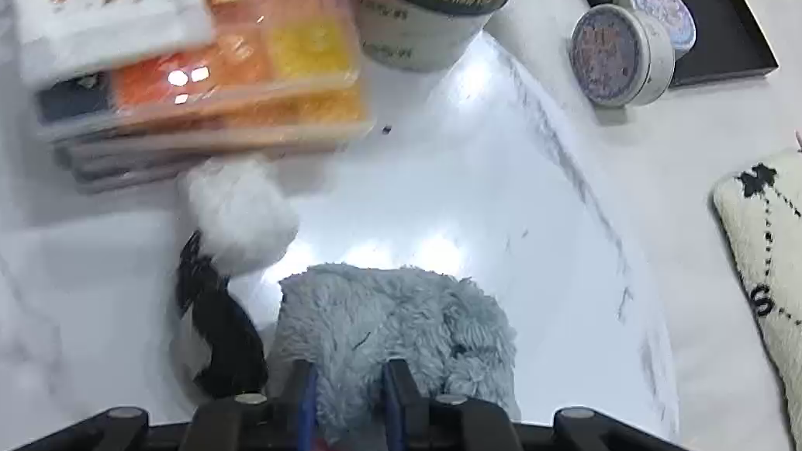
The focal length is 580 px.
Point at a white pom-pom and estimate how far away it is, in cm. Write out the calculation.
Position in the image: (245, 220)
Edges: (224, 158), (261, 268)
Apparent size = √((261 - 224)² + (268 - 158)²) = 116 px
Physical size ≈ 4.8 cm
Distance from the camera = focal length · physical size / apparent size = 580 · 4.8 / 116 = 24.0 cm
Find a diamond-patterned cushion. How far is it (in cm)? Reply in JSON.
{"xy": [788, 213], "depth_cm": 67.3}
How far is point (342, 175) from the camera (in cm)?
27.3
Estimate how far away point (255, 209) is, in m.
0.225
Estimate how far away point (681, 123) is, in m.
0.740
